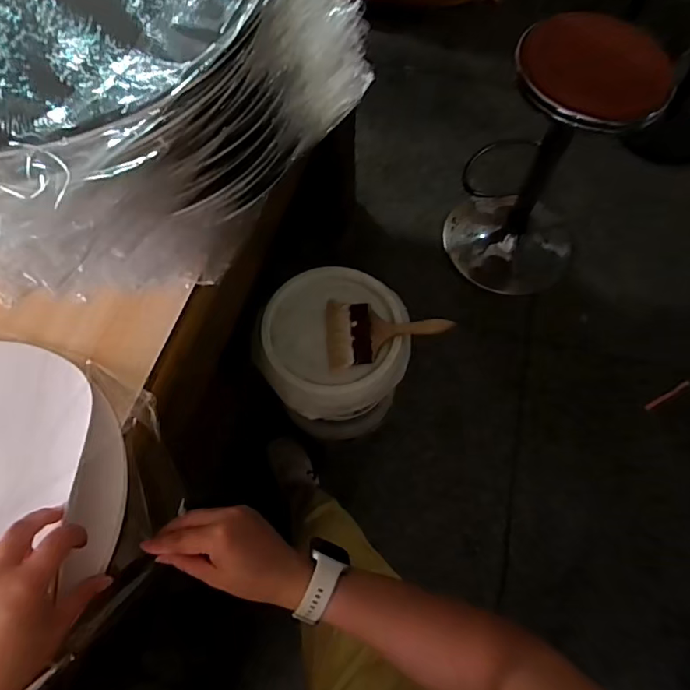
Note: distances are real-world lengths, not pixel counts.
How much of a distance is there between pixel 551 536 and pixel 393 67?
1.685 metres

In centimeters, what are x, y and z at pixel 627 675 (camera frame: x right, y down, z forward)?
(57.5, 67.3, 100.5)

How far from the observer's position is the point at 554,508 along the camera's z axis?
1201mm

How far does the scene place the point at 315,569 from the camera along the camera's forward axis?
40.5 cm

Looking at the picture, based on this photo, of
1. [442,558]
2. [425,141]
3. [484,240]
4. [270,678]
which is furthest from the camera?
[425,141]

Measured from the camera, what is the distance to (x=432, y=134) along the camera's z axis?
1.729 meters

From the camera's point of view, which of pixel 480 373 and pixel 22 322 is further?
pixel 480 373

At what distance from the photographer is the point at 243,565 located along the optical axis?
39.0 cm

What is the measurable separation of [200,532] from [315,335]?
482 mm

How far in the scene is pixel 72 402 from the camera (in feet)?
1.410

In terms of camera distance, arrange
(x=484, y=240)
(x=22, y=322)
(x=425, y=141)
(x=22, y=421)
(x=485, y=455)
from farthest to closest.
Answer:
(x=425, y=141), (x=484, y=240), (x=485, y=455), (x=22, y=322), (x=22, y=421)

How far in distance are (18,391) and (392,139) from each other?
1544 millimetres

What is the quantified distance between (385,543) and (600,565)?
0.507 m

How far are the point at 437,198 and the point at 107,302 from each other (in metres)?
1.189

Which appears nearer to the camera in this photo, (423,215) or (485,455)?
(485,455)

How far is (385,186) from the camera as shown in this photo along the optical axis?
1.495 meters

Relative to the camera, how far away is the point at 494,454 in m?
1.264

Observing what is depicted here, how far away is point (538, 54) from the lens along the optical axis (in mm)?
1020

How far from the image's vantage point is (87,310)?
0.499 metres

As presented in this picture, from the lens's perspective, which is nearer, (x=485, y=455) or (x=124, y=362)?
(x=124, y=362)

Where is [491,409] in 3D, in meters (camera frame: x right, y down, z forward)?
(0.393, 0.172, 1.323)

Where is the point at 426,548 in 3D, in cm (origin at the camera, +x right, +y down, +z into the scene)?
(18.6, 46.6, 113.0)

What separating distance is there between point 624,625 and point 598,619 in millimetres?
69
